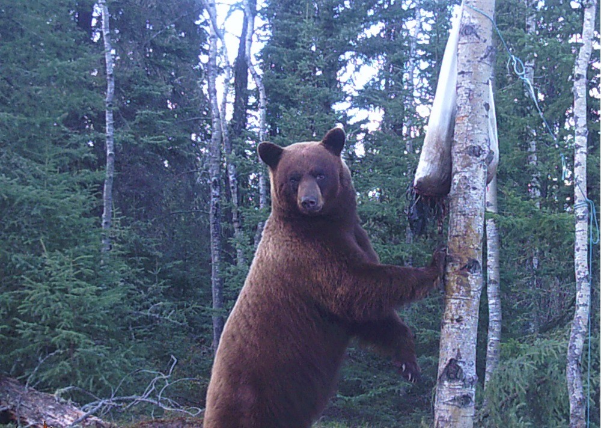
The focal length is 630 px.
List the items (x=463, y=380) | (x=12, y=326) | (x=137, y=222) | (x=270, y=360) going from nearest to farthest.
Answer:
1. (x=463, y=380)
2. (x=270, y=360)
3. (x=12, y=326)
4. (x=137, y=222)

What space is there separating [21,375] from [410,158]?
768 cm

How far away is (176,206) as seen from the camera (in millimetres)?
18203

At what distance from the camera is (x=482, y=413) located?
923 cm

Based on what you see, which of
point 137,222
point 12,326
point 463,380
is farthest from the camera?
point 137,222

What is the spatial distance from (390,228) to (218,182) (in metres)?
5.47

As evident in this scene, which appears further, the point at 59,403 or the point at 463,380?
the point at 59,403

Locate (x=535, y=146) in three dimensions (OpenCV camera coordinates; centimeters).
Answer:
(449, -128, 1202)

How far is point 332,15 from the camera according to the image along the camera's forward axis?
658 inches

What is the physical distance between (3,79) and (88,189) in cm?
273

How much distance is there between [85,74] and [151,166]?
467 cm

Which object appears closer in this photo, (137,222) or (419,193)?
(419,193)

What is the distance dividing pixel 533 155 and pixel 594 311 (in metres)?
4.42

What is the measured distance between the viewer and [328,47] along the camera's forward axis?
1645 centimetres

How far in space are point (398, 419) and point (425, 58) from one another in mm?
7909

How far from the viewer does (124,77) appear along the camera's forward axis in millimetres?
16844

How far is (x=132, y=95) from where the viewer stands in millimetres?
17109

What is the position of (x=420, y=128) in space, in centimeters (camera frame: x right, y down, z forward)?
(226, -161, 1187)

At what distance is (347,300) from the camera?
3.73 meters

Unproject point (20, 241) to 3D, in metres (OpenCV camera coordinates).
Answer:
(-4.76, 0.47, 10.70)

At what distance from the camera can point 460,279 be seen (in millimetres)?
3223

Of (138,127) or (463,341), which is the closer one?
(463,341)

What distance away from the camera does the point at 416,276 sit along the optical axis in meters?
3.48
